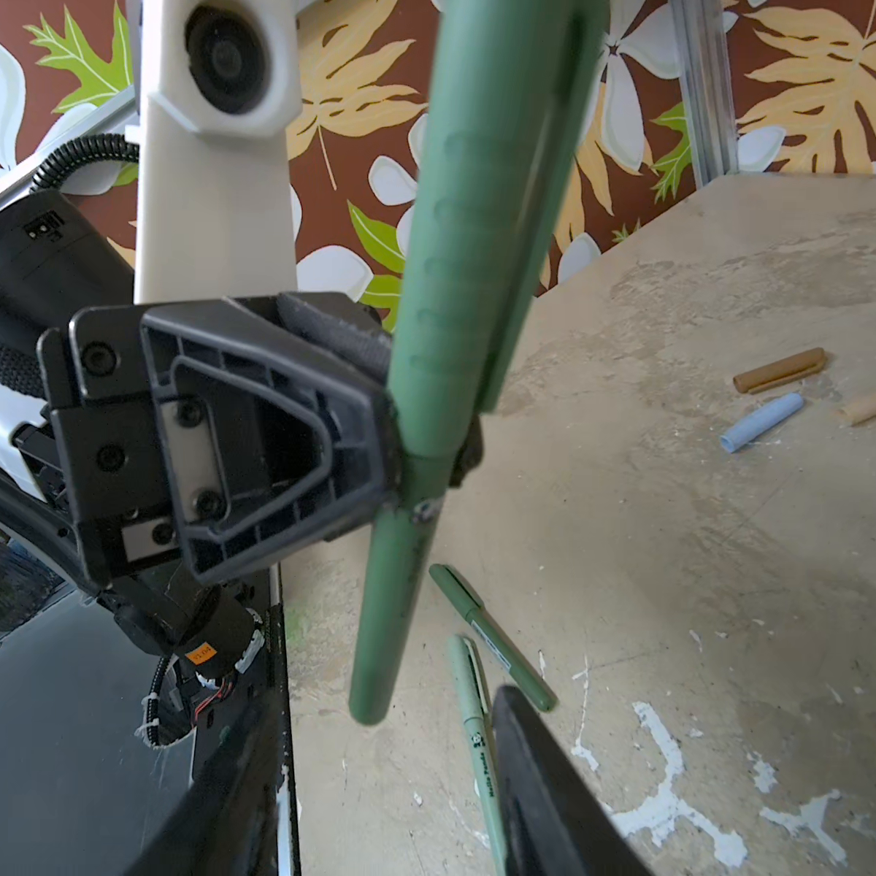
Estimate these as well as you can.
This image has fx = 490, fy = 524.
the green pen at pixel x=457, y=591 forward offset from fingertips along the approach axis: 22.1 cm
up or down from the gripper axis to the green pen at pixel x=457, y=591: down
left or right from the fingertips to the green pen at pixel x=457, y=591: right
